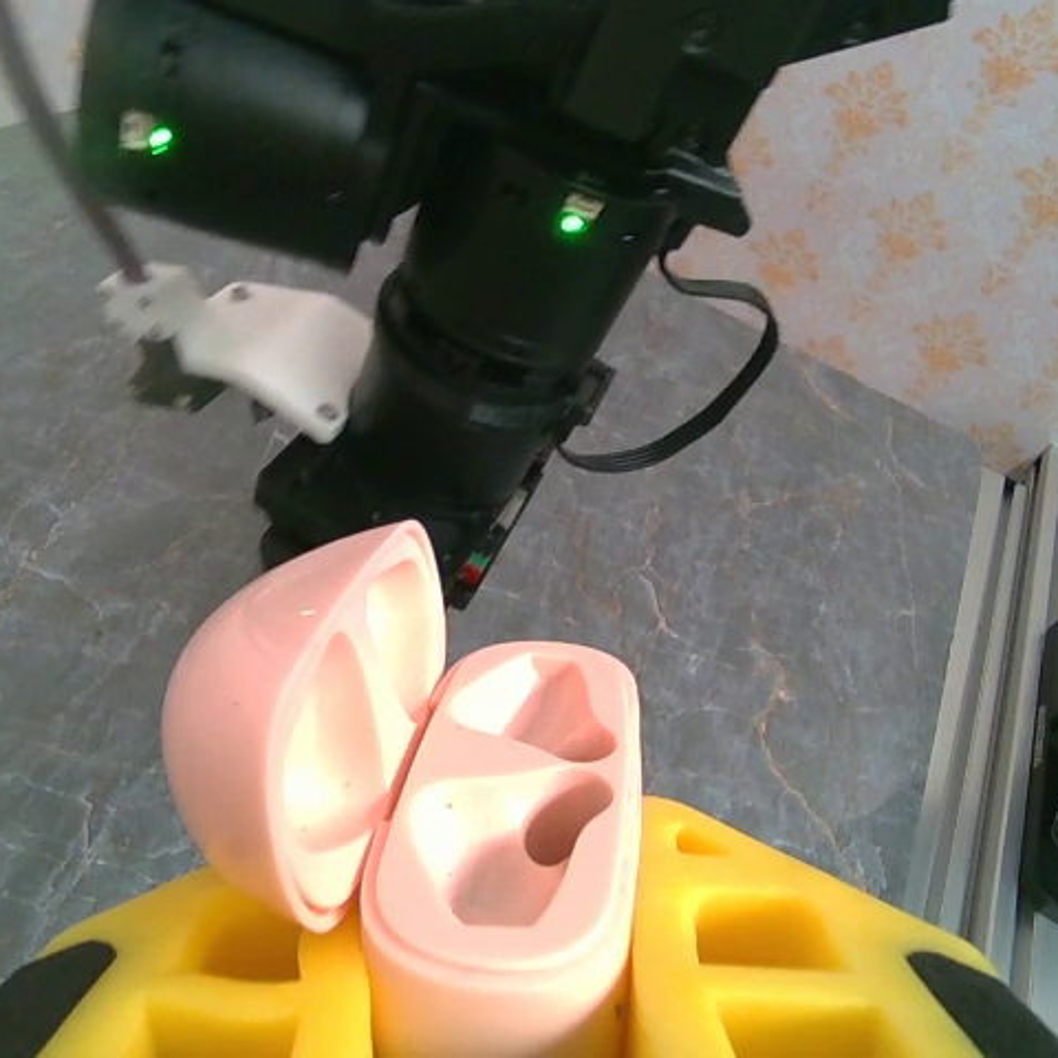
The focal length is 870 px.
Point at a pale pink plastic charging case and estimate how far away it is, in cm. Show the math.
Location: (463, 818)
Edges: (173, 790), (640, 790)
Size in the image = 640 - 173 = 467 px
True size ~ 3.7 cm
Depth = focal length * true size / size in the image = 870 * 3.7 / 467 = 6.9 cm
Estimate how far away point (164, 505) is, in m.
0.40
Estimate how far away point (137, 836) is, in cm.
29.9
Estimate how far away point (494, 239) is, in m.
0.19
